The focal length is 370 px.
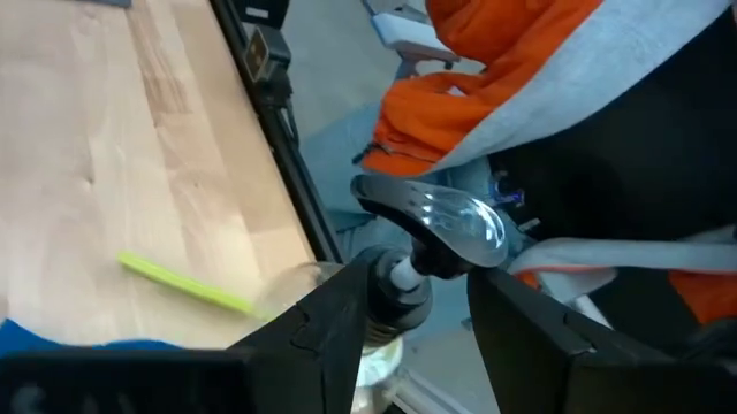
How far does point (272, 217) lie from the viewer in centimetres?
32.1

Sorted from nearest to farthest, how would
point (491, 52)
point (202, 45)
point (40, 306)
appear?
point (40, 306), point (202, 45), point (491, 52)

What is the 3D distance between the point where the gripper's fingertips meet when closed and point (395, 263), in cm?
0.5

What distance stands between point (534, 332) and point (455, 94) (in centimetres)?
60.6

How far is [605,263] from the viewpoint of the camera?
0.574 metres

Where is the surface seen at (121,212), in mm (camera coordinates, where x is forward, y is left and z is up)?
(263, 178, -1)

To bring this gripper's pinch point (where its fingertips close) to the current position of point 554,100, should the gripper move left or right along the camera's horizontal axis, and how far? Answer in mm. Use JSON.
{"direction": "right", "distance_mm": 240}

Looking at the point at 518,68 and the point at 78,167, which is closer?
the point at 78,167

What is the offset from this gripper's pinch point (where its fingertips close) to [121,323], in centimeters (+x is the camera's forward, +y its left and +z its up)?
(11.4, 16.2, -4.9)

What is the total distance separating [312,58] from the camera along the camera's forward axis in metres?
1.879

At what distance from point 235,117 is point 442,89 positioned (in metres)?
0.407

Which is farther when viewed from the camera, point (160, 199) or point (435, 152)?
point (435, 152)

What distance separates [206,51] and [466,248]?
42.1 centimetres

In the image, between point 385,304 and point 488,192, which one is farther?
point 488,192

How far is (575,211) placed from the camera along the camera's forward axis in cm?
59.3

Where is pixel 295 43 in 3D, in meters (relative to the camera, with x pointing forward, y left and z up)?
(1.888, 0.389, 0.855)

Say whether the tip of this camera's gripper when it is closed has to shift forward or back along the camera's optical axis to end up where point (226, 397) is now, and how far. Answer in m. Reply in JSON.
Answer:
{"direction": "back", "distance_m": 0.071}

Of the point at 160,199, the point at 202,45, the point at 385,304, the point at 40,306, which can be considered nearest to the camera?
the point at 385,304

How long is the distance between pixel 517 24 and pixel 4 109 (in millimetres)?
565

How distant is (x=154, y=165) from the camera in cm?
29.6

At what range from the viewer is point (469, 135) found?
22.49 inches

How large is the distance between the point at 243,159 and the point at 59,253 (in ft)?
0.512

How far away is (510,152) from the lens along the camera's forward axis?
24.58 inches

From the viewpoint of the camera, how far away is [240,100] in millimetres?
388

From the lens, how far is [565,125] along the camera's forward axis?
1.765ft

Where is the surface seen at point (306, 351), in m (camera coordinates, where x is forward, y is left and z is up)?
(0.061, 0.011, -0.023)

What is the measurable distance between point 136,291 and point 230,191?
109 mm
